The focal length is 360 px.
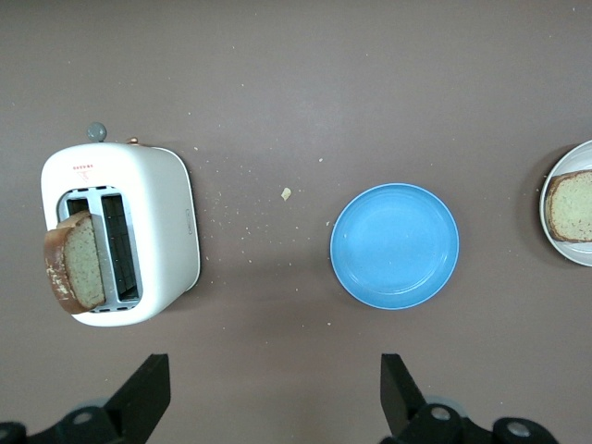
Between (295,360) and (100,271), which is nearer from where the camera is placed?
(100,271)

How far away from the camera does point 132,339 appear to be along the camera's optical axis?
23.83 inches

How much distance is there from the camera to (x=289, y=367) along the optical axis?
606 millimetres

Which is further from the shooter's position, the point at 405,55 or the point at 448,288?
the point at 448,288

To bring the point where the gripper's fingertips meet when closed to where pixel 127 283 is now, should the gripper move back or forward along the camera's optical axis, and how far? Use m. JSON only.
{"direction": "forward", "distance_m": 0.285}

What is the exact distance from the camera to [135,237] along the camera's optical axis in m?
0.42

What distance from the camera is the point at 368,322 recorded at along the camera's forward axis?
23.29 inches

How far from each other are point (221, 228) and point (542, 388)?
0.60 m

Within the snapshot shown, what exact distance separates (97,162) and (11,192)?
0.959 feet

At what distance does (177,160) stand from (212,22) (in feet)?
0.70

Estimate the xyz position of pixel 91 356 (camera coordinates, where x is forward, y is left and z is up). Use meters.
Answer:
(0.611, 0.358, -0.225)

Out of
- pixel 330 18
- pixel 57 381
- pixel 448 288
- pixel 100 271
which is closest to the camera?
pixel 100 271

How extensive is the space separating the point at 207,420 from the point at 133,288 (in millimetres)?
314

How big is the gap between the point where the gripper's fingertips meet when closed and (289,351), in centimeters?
46.2

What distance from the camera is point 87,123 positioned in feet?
1.83

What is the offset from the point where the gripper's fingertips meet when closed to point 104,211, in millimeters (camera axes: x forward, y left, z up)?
(256, 219, 80)

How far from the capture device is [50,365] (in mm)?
616

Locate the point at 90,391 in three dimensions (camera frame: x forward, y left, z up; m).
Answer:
(0.620, 0.365, -0.290)

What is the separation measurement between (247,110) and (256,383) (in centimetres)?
45.1

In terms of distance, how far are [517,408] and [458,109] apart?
50.9 centimetres

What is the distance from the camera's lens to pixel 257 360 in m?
0.60

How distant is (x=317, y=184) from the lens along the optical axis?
0.56m

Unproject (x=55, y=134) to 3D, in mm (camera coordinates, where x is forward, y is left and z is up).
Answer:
(562, 384, 145)

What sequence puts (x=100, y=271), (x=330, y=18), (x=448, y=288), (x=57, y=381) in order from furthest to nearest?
(x=57, y=381)
(x=448, y=288)
(x=330, y=18)
(x=100, y=271)

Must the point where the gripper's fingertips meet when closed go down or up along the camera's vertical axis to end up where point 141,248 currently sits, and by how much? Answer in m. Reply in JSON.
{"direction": "up", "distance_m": 0.036}

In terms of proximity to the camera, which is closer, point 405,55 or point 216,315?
point 405,55

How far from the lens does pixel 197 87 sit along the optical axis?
1.795ft
